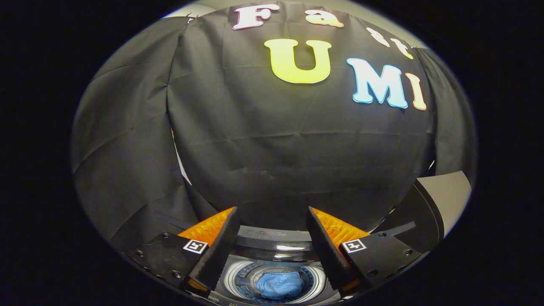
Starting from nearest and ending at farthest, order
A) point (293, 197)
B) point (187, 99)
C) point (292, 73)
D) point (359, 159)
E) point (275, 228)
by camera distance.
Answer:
1. point (187, 99)
2. point (292, 73)
3. point (359, 159)
4. point (293, 197)
5. point (275, 228)

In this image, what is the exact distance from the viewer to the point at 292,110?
59.4cm

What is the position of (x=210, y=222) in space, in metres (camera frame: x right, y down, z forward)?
(-0.057, 0.072, 0.104)

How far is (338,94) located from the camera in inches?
21.62

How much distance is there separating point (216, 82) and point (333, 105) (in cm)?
54.0

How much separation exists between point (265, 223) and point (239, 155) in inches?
21.05

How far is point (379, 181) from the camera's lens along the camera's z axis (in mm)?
653

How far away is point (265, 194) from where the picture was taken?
2.363 ft

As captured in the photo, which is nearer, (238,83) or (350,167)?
(238,83)

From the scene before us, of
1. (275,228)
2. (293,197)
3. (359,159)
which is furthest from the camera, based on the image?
(275,228)

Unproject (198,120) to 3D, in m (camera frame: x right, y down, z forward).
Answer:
(-0.321, -0.162, 0.534)

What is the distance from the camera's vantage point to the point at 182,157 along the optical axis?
22.06 inches

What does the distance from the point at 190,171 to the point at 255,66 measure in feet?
2.128

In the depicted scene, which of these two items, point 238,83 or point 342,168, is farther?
point 342,168

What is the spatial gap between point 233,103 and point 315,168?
52.8 cm

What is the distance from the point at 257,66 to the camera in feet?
1.684

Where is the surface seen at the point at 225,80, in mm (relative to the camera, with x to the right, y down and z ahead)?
(-206, -369, 514)

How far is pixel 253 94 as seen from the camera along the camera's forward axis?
0.559 metres

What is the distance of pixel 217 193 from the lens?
0.681 m

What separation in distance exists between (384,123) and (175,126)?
1.011 m

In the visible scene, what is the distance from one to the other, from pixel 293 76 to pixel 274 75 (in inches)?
3.49

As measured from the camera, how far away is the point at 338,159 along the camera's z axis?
2.134 feet
